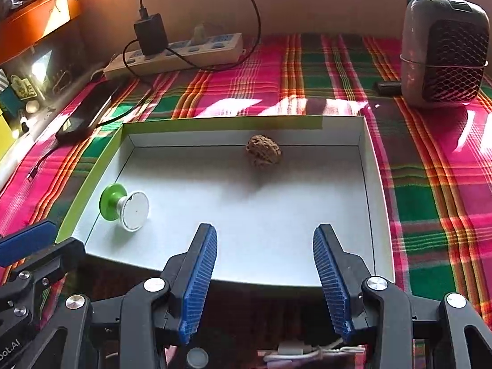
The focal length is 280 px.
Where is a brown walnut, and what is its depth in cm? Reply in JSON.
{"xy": [263, 151], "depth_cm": 22.4}
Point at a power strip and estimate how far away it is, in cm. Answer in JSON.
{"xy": [182, 48], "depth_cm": 42.4}
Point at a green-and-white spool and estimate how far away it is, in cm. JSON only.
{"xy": [125, 205], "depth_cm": 19.1}
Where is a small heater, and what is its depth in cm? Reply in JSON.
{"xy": [443, 45], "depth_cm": 21.7}
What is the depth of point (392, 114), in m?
0.281
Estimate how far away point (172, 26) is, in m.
0.489
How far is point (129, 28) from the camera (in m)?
0.494
